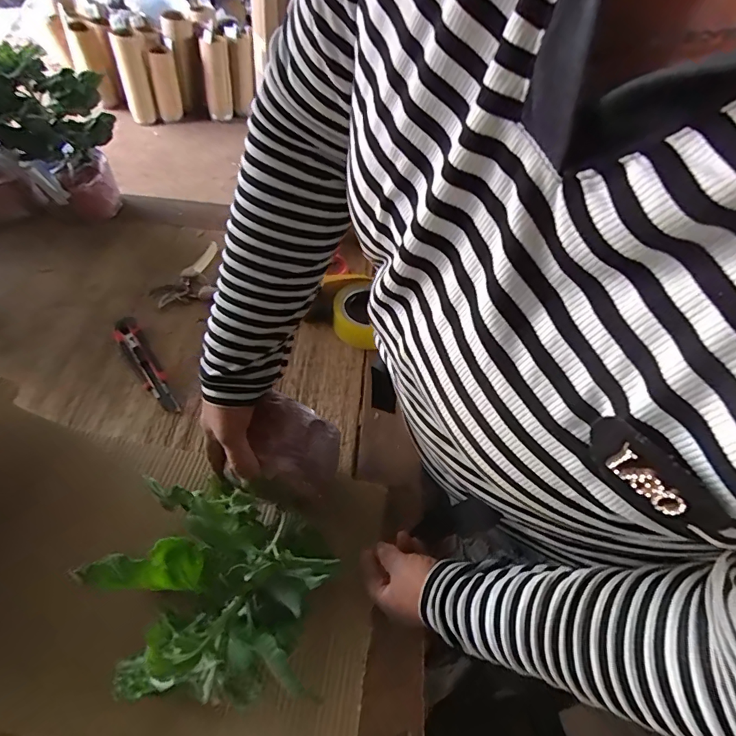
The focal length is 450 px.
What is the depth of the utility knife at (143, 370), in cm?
63.7
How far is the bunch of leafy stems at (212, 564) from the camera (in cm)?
42.2
